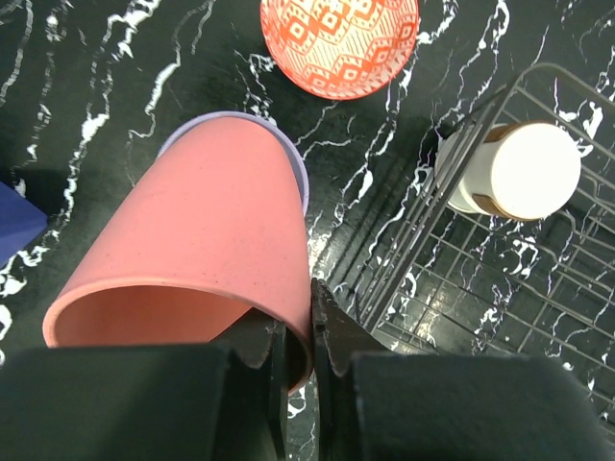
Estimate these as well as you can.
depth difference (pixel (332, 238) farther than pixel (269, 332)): 267 mm
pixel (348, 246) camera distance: 356 mm
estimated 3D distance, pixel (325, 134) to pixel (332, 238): 95 mm
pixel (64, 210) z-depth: 319 mm
